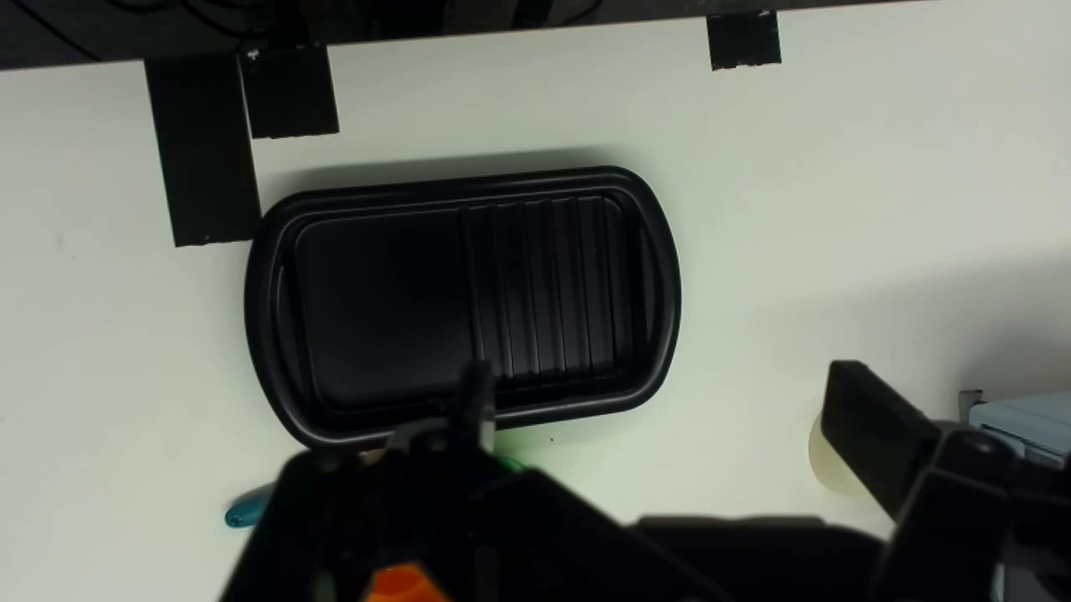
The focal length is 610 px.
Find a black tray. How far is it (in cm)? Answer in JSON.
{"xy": [511, 270], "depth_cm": 39.0}
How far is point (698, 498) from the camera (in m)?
0.44
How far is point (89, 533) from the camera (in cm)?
36.8
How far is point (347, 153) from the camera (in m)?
0.37
